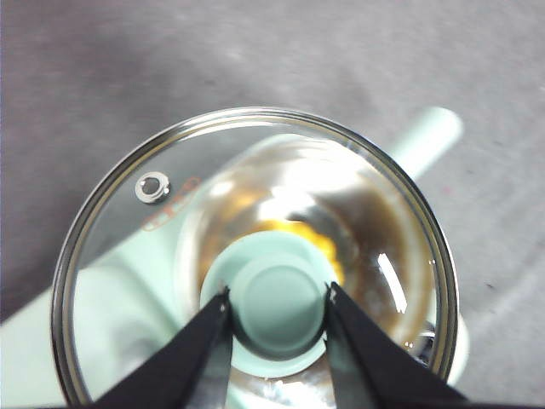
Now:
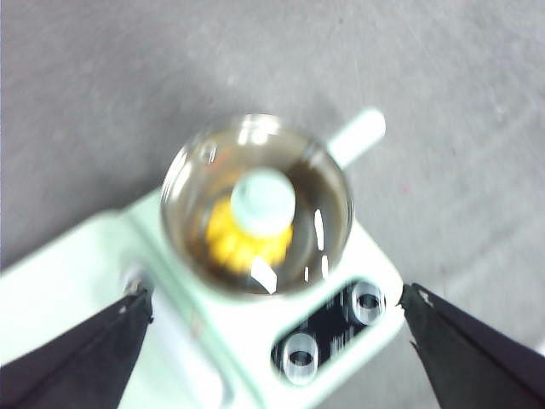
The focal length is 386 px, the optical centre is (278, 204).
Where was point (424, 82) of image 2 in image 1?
[464, 56]
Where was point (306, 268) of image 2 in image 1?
hidden
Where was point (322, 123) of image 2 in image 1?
[349, 110]
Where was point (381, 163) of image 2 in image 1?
hidden
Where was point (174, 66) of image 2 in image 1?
[157, 35]
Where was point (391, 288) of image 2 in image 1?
hidden
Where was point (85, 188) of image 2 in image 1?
[49, 210]
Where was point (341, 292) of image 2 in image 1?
hidden
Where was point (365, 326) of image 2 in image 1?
hidden
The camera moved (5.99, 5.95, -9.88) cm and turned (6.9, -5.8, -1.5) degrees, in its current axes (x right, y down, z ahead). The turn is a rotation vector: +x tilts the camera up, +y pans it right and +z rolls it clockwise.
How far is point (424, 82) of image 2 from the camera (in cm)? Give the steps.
Same point in image 1: (464, 56)
Lens distortion: small
With the camera's turn undone = (464, 56) rotated by (-6.9, 5.8, 1.5) degrees = (510, 106)
Shift in x = 510 - 424 = 86 px
Pixels from centre = 510 - 278 = 232 px
Depth = (focal length * move right - pixels from centre * move ahead) / shift = (386 * 5.99 - 232 * (-9.88)) / 86 = (2312.14 - (-2292.16)) / 86 = 4604.3 / 86 = 53.5 cm
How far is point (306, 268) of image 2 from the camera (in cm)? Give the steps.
Same point in image 1: hidden, so can't triangulate
Depth ≈ 31.5 cm
